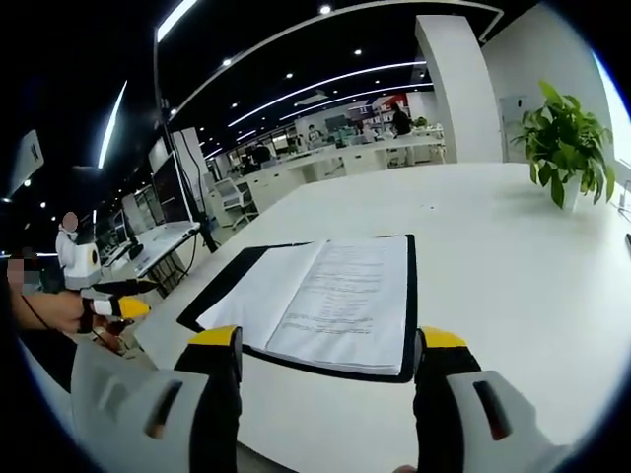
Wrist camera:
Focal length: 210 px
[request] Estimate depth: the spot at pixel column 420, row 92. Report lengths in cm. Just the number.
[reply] 485.7
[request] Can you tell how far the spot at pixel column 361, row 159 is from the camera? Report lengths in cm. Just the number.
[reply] 229.4
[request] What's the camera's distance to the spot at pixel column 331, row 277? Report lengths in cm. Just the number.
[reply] 36.6
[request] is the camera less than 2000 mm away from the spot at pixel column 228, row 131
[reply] No
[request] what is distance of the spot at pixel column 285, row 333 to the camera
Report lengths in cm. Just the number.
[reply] 27.7
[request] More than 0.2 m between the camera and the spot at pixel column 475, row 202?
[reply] Yes
